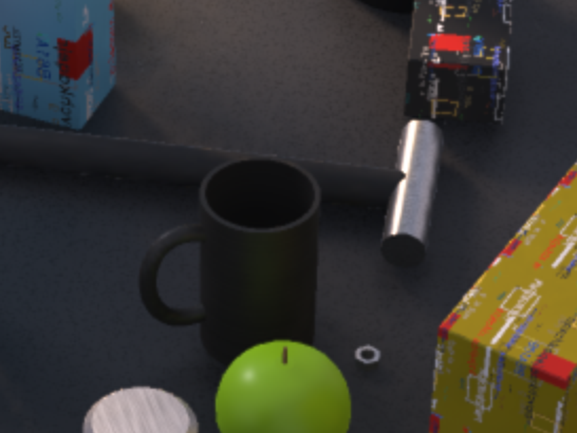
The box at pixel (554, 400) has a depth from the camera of 970 millimetres.
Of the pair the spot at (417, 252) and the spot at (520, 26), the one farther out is the spot at (520, 26).
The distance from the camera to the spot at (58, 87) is 1384 millimetres.
